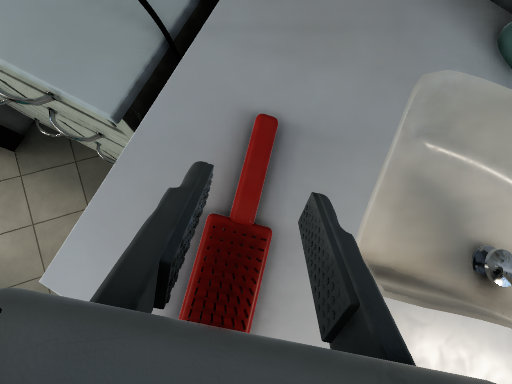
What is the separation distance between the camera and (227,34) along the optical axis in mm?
271

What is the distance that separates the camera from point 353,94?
0.933ft

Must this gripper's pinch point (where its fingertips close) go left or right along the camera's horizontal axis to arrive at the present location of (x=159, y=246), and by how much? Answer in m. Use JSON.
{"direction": "left", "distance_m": 0.030}

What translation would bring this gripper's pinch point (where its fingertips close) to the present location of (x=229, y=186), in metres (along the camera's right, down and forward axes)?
(-0.028, -0.003, 0.100)

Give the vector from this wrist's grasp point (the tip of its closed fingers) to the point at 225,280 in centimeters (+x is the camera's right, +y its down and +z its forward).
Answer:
(-2.9, 8.1, 7.3)

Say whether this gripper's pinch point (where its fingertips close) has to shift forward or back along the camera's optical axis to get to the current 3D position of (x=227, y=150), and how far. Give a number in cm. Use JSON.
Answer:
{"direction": "forward", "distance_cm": 10.6}

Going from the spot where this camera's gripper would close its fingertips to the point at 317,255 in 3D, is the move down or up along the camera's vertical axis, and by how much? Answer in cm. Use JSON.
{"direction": "down", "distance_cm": 3.0}

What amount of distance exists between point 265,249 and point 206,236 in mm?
55

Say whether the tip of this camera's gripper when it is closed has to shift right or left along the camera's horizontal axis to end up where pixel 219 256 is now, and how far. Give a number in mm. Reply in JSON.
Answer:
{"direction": "left", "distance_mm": 34}

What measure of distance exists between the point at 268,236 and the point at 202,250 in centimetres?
6.1

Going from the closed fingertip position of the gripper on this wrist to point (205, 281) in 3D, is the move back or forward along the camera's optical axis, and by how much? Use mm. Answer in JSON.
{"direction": "forward", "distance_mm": 71}

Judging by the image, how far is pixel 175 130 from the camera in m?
0.25

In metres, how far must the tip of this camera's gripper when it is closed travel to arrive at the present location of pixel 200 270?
0.11

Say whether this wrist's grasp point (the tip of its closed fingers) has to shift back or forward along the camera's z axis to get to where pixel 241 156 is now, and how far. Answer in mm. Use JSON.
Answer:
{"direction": "forward", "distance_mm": 107}

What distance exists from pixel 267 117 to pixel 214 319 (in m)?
0.19

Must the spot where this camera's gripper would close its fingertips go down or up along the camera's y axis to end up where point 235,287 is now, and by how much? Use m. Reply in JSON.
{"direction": "down", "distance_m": 0.087}

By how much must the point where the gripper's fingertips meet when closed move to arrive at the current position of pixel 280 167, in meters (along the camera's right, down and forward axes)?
(0.024, -0.023, 0.112)

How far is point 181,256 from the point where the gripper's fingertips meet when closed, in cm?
7.0

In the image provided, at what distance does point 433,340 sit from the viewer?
0.839 ft

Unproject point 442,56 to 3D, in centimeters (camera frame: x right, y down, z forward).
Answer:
(23.5, -17.0, 31.3)
